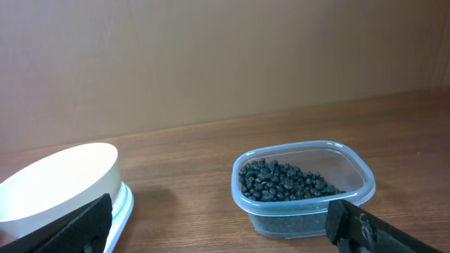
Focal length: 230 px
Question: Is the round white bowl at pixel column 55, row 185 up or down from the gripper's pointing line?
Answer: down

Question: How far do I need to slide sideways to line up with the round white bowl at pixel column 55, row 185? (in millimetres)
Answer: left: 277 millimetres

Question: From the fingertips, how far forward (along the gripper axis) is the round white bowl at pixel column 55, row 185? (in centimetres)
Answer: about 22.3 centimetres

